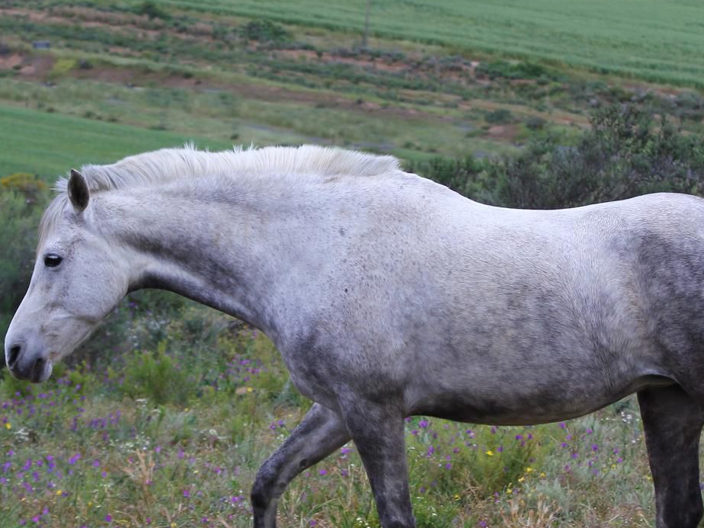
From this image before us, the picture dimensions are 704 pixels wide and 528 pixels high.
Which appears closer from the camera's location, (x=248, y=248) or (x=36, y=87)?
(x=248, y=248)

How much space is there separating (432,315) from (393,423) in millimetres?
441

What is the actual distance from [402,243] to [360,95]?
199 ft

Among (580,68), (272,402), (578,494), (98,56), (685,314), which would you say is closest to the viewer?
(685,314)

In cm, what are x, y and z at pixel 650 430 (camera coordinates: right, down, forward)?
(111, 62, 997)

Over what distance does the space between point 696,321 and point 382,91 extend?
2485 inches

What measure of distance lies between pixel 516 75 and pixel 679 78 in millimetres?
26088

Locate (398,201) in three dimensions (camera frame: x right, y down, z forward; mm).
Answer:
(173, -230, 9862)

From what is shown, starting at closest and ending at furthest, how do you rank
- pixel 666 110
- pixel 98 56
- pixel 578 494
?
pixel 578 494
pixel 666 110
pixel 98 56

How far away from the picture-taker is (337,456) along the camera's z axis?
48.2 feet

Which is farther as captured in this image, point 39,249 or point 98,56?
point 98,56

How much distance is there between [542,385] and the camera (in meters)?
9.25

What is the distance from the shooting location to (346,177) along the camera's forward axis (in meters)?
10.3

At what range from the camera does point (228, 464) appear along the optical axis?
1503 cm

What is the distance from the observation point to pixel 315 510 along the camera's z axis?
13.1 meters

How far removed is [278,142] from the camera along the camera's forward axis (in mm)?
55209

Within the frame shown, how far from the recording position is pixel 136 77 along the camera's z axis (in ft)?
244

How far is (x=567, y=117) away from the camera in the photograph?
63.0 metres

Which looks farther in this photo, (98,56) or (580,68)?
(98,56)

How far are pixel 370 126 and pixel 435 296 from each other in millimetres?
52216

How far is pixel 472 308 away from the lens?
30.5 feet

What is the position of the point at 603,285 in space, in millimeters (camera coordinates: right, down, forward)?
(859, 73, 9141)

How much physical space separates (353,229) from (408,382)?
2.12ft
